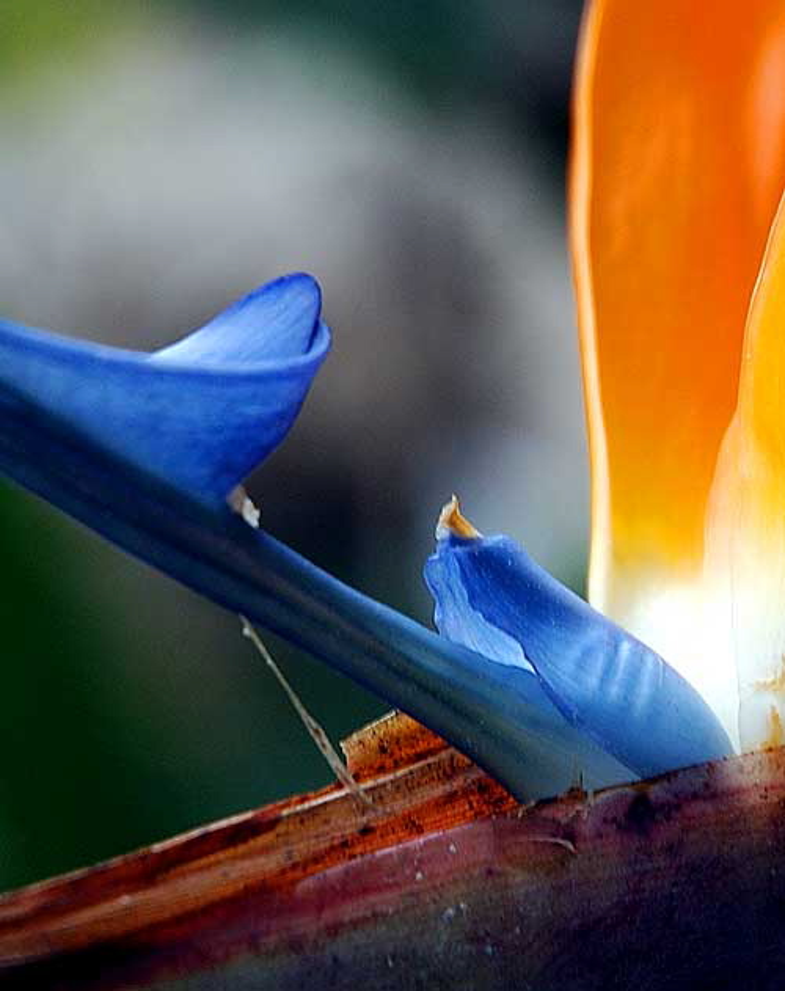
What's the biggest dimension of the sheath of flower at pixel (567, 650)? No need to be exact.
2 centimeters
